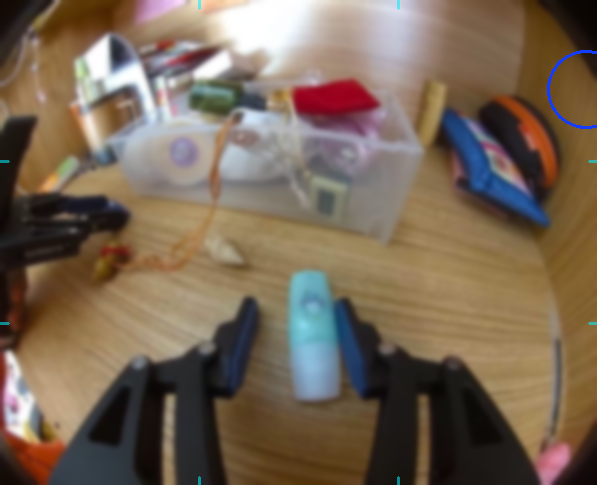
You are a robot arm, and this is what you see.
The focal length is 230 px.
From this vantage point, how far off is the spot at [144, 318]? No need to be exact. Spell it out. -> twelve centimetres
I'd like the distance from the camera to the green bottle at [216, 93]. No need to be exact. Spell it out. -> nineteen centimetres
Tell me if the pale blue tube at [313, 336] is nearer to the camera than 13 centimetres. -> yep
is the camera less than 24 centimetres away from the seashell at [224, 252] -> yep
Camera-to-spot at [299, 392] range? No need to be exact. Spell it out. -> nine centimetres
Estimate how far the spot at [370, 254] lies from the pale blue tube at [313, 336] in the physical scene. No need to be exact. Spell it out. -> eight centimetres
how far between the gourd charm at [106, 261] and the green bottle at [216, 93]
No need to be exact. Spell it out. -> nineteen centimetres
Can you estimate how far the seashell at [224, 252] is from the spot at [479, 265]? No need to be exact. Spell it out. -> twenty centimetres
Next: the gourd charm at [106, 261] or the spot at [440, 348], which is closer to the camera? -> the spot at [440, 348]
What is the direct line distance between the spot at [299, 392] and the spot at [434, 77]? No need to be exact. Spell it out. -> forty centimetres
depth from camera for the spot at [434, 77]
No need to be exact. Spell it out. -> twenty-two centimetres
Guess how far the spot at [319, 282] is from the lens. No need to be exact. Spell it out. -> thirteen centimetres
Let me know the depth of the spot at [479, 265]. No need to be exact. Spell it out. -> fifteen centimetres
